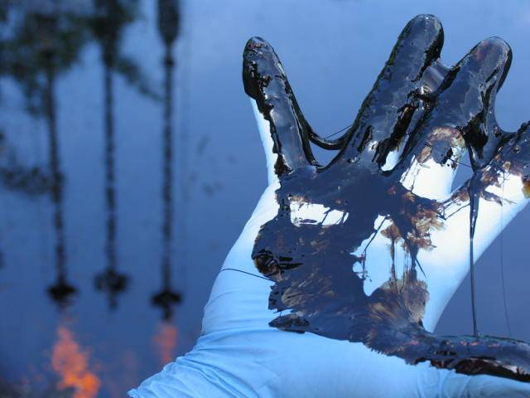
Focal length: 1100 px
the glove finger at pixel (276,109) real-world length ... 6 cm
the dripping oil thread at pixel (502,259) camera range ... 56 cm
true length of the dripping oil thread at pixel (502,259) ... 8 cm
distance camera to the glove finger at pixel (276,109) ... 46 cm
